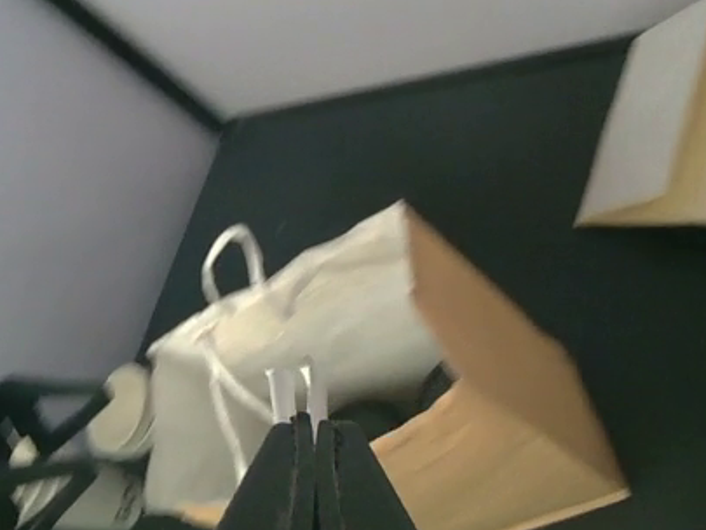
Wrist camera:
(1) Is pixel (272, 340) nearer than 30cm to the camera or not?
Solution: no
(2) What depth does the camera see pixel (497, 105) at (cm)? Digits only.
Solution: 75
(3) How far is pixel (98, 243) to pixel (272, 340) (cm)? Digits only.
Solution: 57
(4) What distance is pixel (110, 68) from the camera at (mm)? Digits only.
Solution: 961
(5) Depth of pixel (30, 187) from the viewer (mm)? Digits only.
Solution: 872
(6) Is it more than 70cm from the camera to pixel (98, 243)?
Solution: yes
